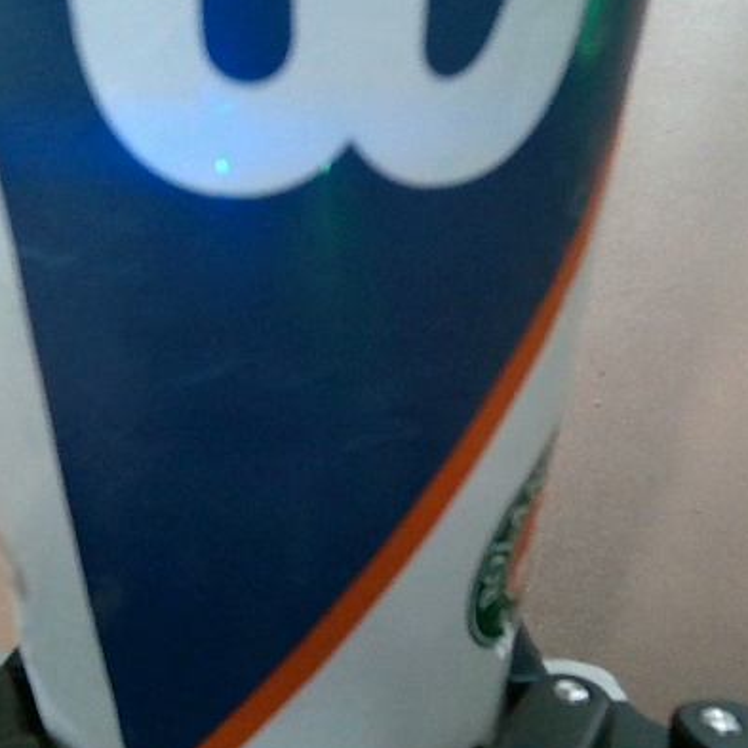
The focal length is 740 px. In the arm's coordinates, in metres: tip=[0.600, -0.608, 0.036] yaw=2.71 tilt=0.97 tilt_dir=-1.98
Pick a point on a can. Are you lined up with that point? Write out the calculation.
Can: pixel (276, 330)
Where the gripper would land, going straight down: (304, 710)
Error right in the image ≈ 0.011 m, ignoring height (the point only appears left of the landing spot because of the viewpoint)
Error up in the image ≈ -0.042 m, ignoring height (the point only appears above the landing spot because of the viewpoint)
Image right, in the arm's axes = (cos(yaw), sin(yaw)) = (cos(2.71), sin(2.71)) = (-0.908, 0.418)
Image up, in the arm's axes = (-sin(yaw), cos(yaw)) = (-0.418, -0.908)
Move = error right × image right + error up × image up = 0.011 × (-0.908, 0.418) + (-0.042) × (-0.418, -0.908) = (0.008, 0.043) m
Target = tip + move = (0.600, -0.608) + (0.008, 0.043) = (0.608, -0.565) m
Length of the move = √(0.008² + 0.043²) = 0.044 m
Lined up (within 0.02 m)? 0.044 ≥ 0.02, so no
